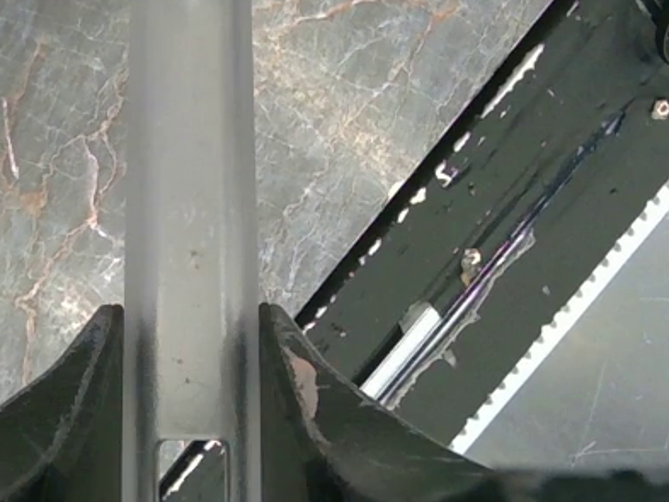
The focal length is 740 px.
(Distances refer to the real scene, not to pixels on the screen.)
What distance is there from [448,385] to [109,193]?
0.209 m

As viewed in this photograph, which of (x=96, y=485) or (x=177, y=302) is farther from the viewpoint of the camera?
(x=177, y=302)

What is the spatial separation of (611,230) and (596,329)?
2.25 inches

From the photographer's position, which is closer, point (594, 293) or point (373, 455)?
point (373, 455)

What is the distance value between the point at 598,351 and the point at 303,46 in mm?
246

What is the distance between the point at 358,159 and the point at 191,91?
0.219 meters

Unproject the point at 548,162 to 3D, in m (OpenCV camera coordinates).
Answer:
(0.106, -0.046, 0.399)

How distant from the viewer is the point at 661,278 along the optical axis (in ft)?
1.477

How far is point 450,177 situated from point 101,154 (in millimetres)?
172

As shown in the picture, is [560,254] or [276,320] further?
[560,254]

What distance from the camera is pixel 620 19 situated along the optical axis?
0.393 m

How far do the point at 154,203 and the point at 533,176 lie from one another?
29.6 centimetres

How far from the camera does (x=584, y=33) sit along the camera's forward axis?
1.270 ft

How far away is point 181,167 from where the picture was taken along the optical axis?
0.449 ft

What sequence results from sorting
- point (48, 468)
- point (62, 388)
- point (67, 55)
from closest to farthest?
point (48, 468) < point (62, 388) < point (67, 55)

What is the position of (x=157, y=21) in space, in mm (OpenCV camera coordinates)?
(-36, -47, 145)

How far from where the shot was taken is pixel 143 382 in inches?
4.90

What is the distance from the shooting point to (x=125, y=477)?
0.390 feet

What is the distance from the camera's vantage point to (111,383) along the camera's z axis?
103 millimetres

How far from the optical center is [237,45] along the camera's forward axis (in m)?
0.148

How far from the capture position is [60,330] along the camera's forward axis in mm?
321

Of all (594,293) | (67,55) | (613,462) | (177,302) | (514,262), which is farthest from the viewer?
(613,462)

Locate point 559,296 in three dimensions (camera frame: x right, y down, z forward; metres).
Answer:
(0.117, 0.024, 0.424)
